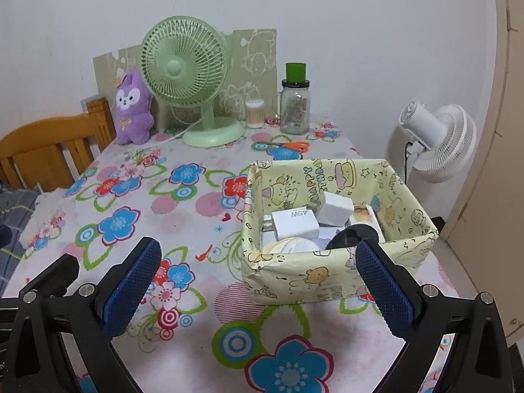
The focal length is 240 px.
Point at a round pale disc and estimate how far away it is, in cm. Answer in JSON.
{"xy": [290, 246], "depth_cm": 25.5}
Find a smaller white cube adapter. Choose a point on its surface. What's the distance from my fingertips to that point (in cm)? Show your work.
Where the fingertips would meet: at (259, 237), depth ≈ 12.9 cm
Smaller white cube adapter: at (338, 207), depth ≈ 29.7 cm
Forward = object depth - fingertip depth = 29.7 - 12.9 = 16.8 cm
Right of the fingertips ≈ 10.6 cm
Down from the fingertips ≈ 1.0 cm
Distance = sqrt(forward^2 + right^2 + down^2) = sqrt(16.8^2 + 10.6^2 + 1.0^2) = 19.9 cm
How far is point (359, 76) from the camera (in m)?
0.672
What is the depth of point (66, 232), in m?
0.323
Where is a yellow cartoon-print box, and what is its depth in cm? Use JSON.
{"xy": [336, 278], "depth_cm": 18.7}
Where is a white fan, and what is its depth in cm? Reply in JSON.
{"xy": [439, 140], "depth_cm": 57.8}
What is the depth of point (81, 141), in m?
0.677
